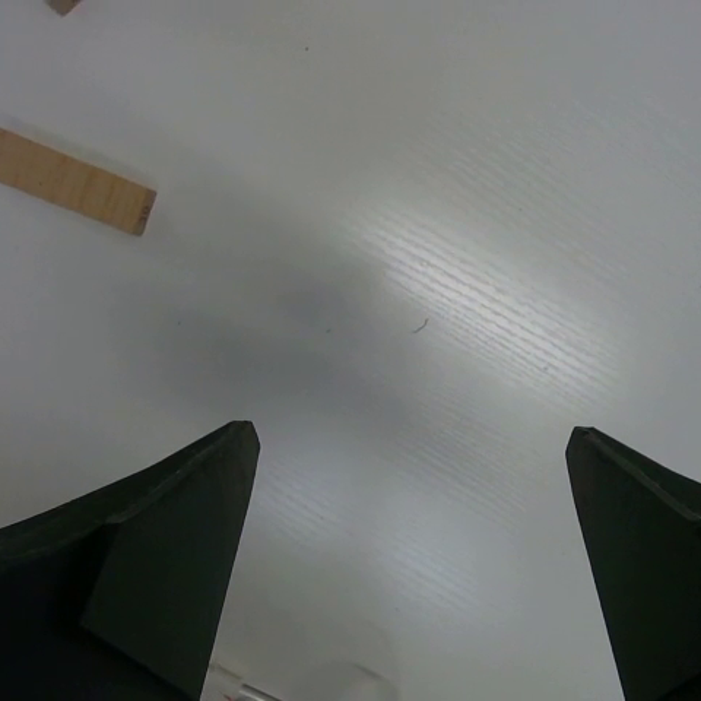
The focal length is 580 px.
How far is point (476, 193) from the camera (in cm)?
30.9
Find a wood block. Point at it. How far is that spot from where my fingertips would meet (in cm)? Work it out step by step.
Where the fingertips would meet: at (407, 441), depth ≈ 14.9 cm
Wood block: at (19, 164), depth ≈ 27.6 cm
Ahead = object depth − fingertip depth = 27.6 − 14.9 = 12.7 cm
Right of the fingertips ≈ -19.1 cm
Down from the fingertips ≈ -11.6 cm
Straight-line distance = √(ahead² + right² + down²) = √(12.7² + (-19.1)² + (-11.6)²) = 25.7 cm
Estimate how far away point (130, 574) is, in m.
0.085
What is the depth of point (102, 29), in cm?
28.2
